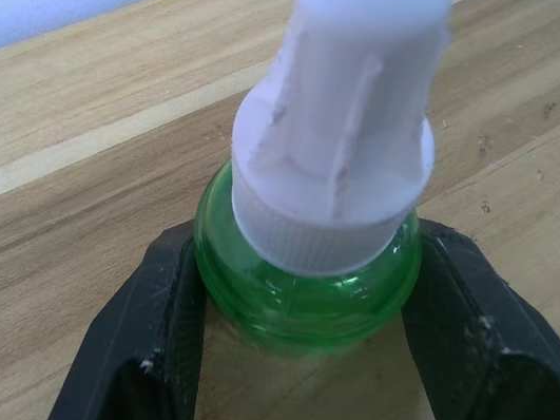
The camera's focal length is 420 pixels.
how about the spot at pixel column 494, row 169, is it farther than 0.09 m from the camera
yes

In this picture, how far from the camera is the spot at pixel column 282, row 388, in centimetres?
approximately 8.9 cm

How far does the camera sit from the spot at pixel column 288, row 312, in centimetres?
approximately 6.7 cm

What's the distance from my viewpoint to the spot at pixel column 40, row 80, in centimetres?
approximately 13.4 cm

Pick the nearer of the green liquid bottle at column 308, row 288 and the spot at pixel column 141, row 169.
the green liquid bottle at column 308, row 288

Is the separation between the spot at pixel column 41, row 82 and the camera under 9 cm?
no

